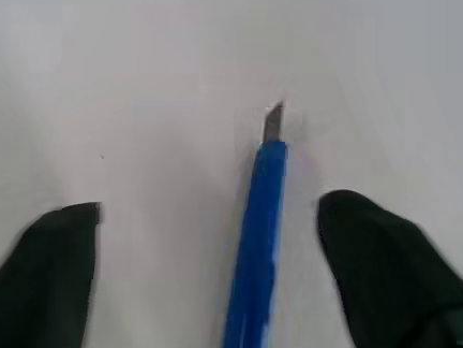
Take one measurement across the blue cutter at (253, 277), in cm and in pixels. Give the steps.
Actual size: about 1.2 cm
Endpoints: (234, 275), (274, 281)
Apparent size = sqrt((274 - 234)^2 + (281 - 275)^2) = 40 px
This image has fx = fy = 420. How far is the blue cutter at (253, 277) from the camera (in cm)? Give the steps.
Distance from the camera = focal length * actual size / apparent size = 420 * 1.2 / 40 = 12.6 cm
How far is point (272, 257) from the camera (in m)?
0.128
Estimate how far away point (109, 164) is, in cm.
15.2
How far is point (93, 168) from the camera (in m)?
0.151
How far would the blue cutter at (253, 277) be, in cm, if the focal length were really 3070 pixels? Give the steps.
Distance from the camera = focal length * actual size / apparent size = 3070 * 1.2 / 40 = 92.1 cm
